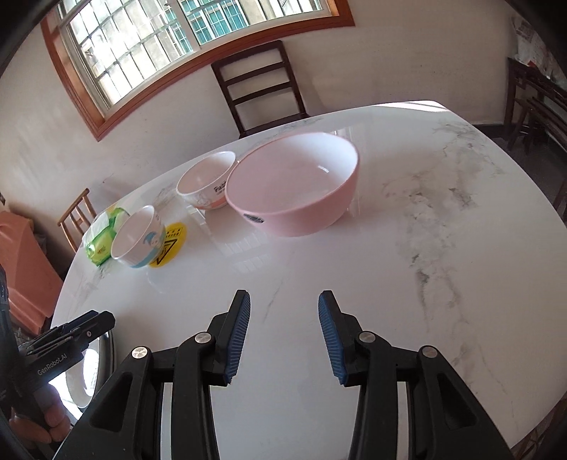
Work out how far the pink bowl near <293, 191> is from the camera's viewpoint. In mm, please. Answer in JSON.
Answer: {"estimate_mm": 274}
Estimate the real-world distance between the pink bowl near <293, 191> and the point at <245, 287>. In mm, please. Answer in JSON.
Answer: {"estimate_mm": 134}
distance from camera to the point at <209, 136>? In mm, please. Answer in JSON.
Answer: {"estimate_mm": 1018}
The point at <107, 197> closer than the point at <428, 121>? Answer in JSON.
Answer: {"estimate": false}
Determine whether the point at <245, 287> is positioned farther from the camera than the point at <171, 251>. Answer in JSON.
Answer: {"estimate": false}
